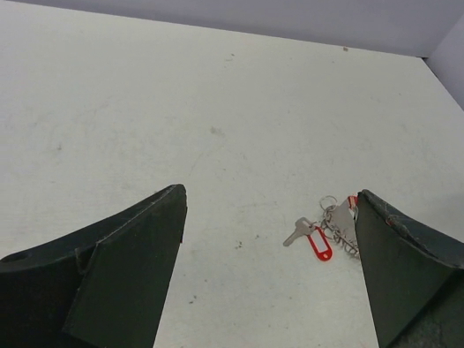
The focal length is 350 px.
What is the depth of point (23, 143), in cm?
38.7
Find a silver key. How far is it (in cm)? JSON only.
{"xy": [304, 228], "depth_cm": 45.0}
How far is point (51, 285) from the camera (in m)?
0.06
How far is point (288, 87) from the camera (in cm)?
63.1
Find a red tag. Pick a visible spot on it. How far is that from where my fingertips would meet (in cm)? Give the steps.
Where the fingertips would meet: at (268, 195), depth ≈ 14.9 cm
Red tag: at (318, 241), depth ≈ 44.5 cm
Forward = object depth - fingertip depth = 44.5 - 14.9 = 29.6 cm
Right of the fingertips ≈ 5.4 cm
Down from the fingertips ≈ 9.4 cm
Straight-line distance = √(forward² + right² + down²) = √(29.6² + 5.4² + 9.4²) = 31.5 cm
